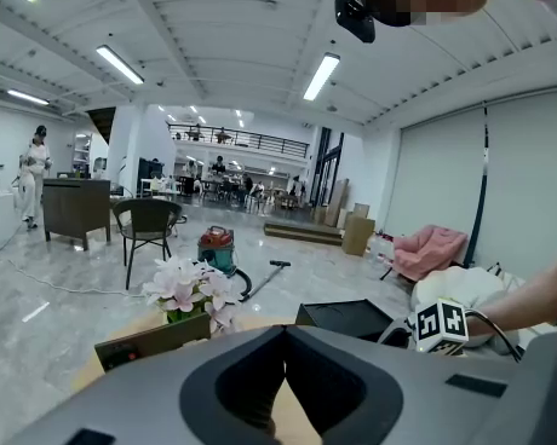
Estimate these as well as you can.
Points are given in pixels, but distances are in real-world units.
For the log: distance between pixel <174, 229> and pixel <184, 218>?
Close to 0.705 m.
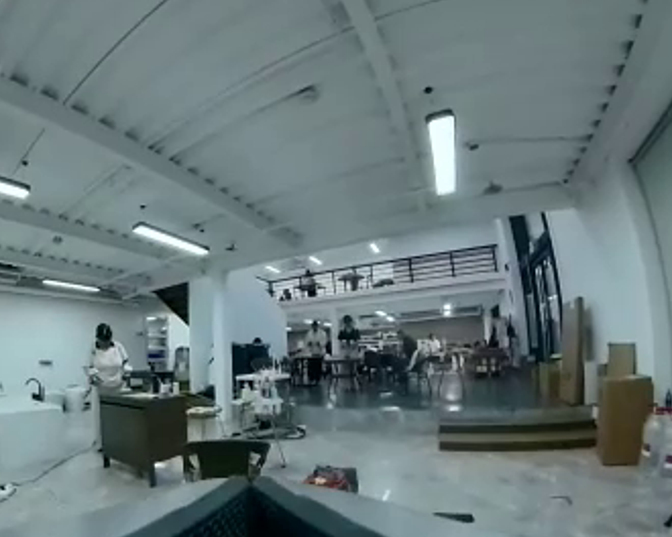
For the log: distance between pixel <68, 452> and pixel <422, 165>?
Close to 4.977 m.
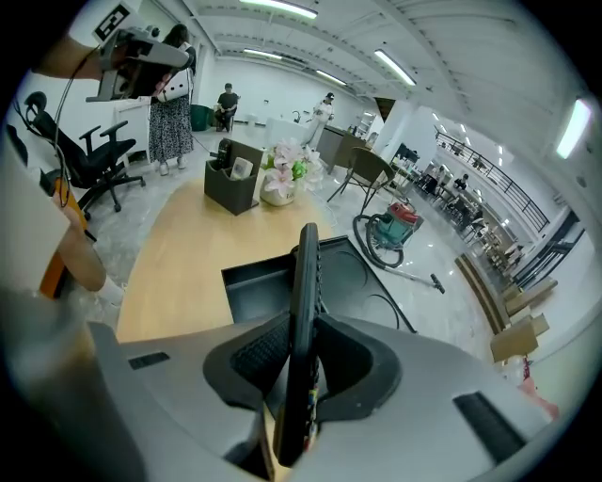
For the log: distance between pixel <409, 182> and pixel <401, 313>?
Close to 4.418 m.
